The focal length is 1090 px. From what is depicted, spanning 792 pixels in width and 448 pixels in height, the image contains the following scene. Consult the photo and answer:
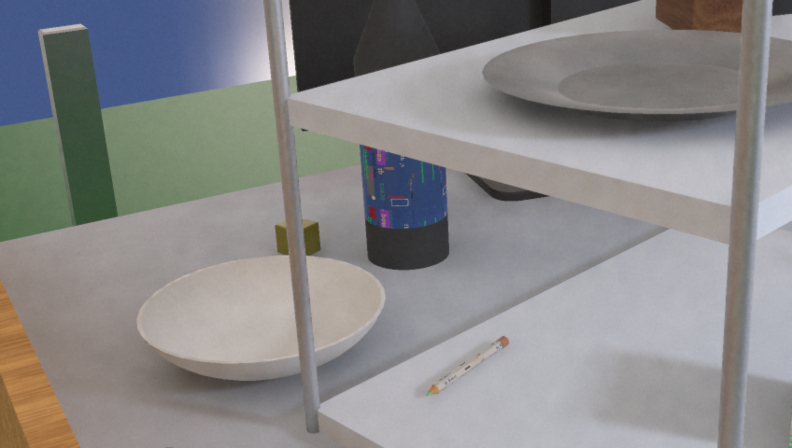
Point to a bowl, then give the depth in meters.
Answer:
(258,316), 0.895 meters

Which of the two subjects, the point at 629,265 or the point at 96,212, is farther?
the point at 96,212

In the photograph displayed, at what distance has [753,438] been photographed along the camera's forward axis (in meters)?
0.668

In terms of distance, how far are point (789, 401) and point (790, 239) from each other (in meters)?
0.281

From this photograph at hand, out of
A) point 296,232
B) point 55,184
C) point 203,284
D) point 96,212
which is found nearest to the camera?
point 296,232

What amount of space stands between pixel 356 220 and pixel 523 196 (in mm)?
175

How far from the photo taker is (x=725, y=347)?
460mm

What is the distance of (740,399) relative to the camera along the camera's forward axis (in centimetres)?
46.5

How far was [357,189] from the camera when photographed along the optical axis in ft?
3.904

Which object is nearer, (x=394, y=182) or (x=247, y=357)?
(x=247, y=357)

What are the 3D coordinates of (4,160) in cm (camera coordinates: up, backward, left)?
(25.5, -435.2, 156.3)

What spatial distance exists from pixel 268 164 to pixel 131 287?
3.141m

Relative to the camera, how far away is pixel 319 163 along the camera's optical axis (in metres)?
4.072

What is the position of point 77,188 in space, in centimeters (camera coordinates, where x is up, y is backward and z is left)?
(7.7, -234.1, 68.5)

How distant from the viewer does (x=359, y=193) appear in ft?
3.856

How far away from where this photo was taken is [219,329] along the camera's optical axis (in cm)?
87.8

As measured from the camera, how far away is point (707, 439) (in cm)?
66.9

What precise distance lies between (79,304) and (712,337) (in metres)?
0.528
